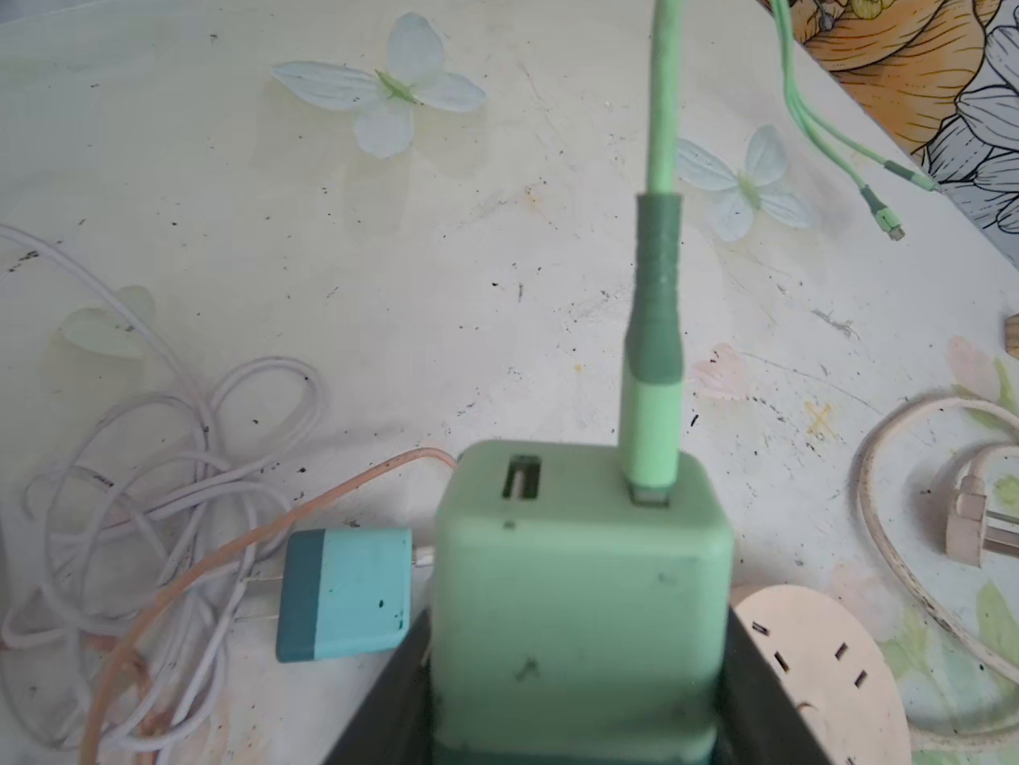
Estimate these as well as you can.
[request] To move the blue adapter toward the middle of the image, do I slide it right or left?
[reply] Right
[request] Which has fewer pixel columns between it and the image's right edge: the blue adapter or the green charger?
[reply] The green charger
